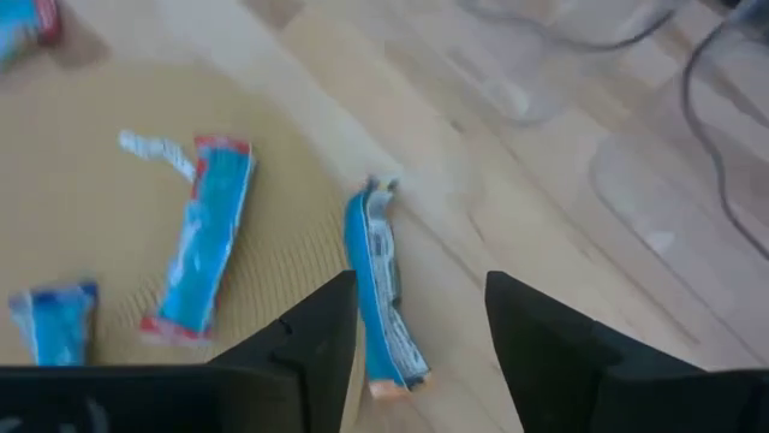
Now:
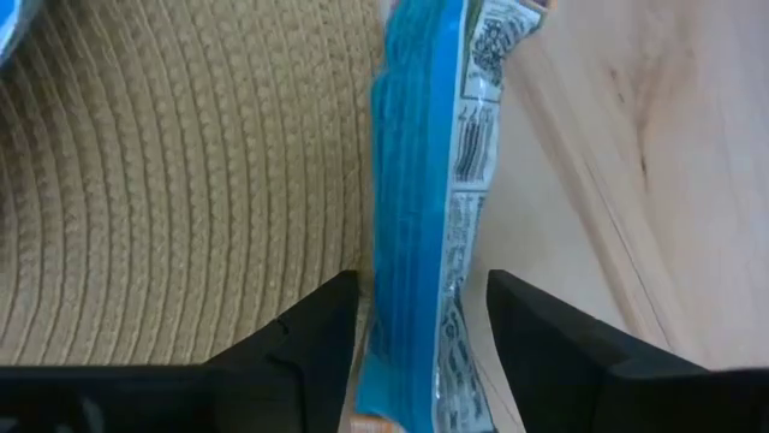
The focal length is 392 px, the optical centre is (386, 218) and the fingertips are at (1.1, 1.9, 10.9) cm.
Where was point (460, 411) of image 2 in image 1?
[407, 359]
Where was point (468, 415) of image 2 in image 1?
[411, 360]
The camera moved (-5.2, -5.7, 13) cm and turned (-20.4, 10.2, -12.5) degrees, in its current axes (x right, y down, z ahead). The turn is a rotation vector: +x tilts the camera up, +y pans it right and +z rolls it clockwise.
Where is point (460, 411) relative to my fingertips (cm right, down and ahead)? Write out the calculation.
Match in image 1: (407, 359)
Lens distortion: small
With the camera's turn undone = (407, 359) rotated by (20.4, -10.2, 12.5) degrees = (323, 209)
Shift in y = 209 - 411 = -202 px
Pixels from centre = 209 - 218 = -9 px
Depth = (focal length * move down - pixels from centre * move ahead) / shift = (392 * (-5.7) - (-9) * 13) / (-202) = (-2234.4 - (-117)) / (-202) = -2117.4 / (-202) = 10.5 cm
Right of the camera = (x - centre x) * depth / focal length = (460 - 386) * 10.5 / 392 = 2.0 cm
Down from the camera = (y - centre y) * depth / focal length = (411 - 218) * 10.5 / 392 = 5.2 cm
From the fingertips = (right, down, depth) - fingertips = (2.0, 5.2, 10.5) - (1.1, 1.9, 10.9) = (0.9, 3.3, -0.4) cm
Would the fingertips close on that exact spot? no
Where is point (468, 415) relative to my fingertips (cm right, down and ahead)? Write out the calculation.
Match in image 1: (411, 360)
Lens distortion: small
With the camera's turn undone = (411, 360) rotated by (20.4, -10.2, 12.5) degrees = (326, 210)
Shift in y = 210 - 415 = -205 px
Pixels from centre = 210 - 218 = -8 px
Depth = (focal length * move down - pixels from centre * move ahead) / shift = (392 * (-5.7) - (-8) * 13) / (-205) = (-2234.4 - (-104)) / (-205) = -2130.4 / (-205) = 10.4 cm
Right of the camera = (x - centre x) * depth / focal length = (468 - 386) * 10.4 / 392 = 2.2 cm
Down from the camera = (y - centre y) * depth / focal length = (415 - 218) * 10.4 / 392 = 5.2 cm
From the fingertips = (right, down, depth) - fingertips = (2.2, 5.2, 10.4) - (1.1, 1.9, 10.9) = (1.1, 3.3, -0.5) cm
Would the fingertips close on that exact spot? no
